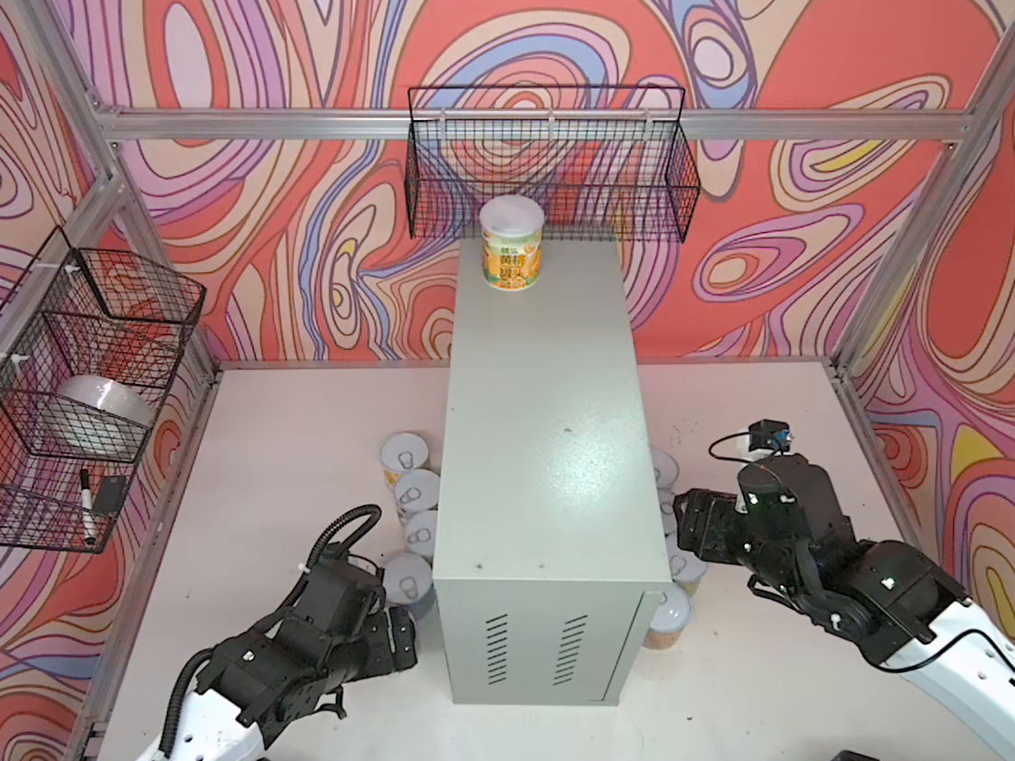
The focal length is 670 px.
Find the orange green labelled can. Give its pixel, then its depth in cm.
(665, 632), 85.2 cm
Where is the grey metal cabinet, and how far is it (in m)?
(551, 563), 0.588 m
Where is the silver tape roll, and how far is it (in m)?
(98, 414), 0.715 m
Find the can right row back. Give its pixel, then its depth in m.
(666, 471), 1.014 m
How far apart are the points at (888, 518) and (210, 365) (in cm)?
118.9
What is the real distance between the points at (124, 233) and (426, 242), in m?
0.456
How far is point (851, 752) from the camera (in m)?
0.695
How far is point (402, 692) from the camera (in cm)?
85.8
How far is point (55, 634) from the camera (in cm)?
83.8
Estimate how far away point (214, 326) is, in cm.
120.3
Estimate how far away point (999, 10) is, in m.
0.838
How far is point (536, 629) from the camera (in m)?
0.666
